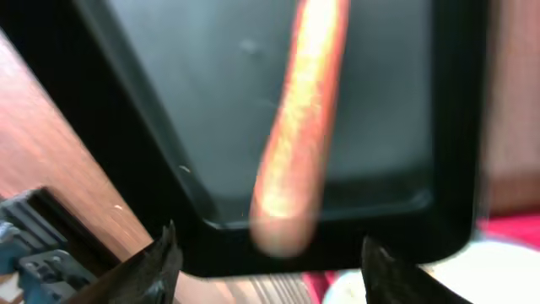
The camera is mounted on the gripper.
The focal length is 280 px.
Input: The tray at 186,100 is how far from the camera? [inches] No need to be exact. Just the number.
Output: 6
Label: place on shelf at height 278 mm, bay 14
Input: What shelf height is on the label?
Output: 278 mm
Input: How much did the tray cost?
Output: Can't tell from the photo.
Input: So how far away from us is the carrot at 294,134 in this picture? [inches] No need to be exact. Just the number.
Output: 6
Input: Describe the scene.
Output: A long orange object lies in a dark tray, with one rounded end reaching over the tray's edge. The tray sits on a brown surface, and part of a pale item and something pinkish-red show at the lower right. Two dark gripper fingers poke in at the bottom, and the picture is blurry.
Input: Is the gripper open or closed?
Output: It looks open.
